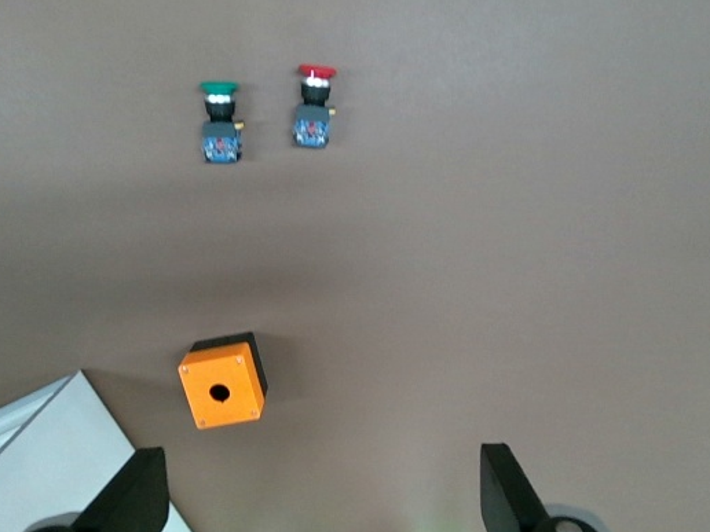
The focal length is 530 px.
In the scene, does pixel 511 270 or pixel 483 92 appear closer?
pixel 483 92

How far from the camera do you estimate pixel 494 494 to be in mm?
135

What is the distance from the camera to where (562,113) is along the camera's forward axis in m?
0.553

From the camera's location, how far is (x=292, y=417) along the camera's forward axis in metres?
0.657

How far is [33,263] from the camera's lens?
596 mm

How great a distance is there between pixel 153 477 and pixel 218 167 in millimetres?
465

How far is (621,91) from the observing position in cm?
54.7

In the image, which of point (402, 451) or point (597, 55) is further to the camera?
point (402, 451)

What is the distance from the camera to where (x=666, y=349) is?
25.00 inches

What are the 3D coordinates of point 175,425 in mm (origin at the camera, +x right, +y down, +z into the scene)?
(-221, 197, 658)

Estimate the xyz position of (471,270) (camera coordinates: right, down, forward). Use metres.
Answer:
(0.132, 0.005, 0.603)

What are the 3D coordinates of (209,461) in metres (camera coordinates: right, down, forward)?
(-0.184, 0.247, 0.675)

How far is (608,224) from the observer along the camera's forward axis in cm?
58.9

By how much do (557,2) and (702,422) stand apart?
53.9 cm

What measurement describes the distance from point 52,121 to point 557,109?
0.527 m

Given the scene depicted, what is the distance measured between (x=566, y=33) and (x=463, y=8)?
10.8cm

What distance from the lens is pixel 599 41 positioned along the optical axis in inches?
20.96

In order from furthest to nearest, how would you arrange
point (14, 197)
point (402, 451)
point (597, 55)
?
point (402, 451), point (14, 197), point (597, 55)

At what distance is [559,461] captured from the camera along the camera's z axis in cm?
68.0

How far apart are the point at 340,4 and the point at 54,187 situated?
0.358m

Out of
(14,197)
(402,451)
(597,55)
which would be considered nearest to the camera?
(597,55)

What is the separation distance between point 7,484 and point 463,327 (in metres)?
0.474

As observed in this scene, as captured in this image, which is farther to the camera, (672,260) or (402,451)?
(402,451)
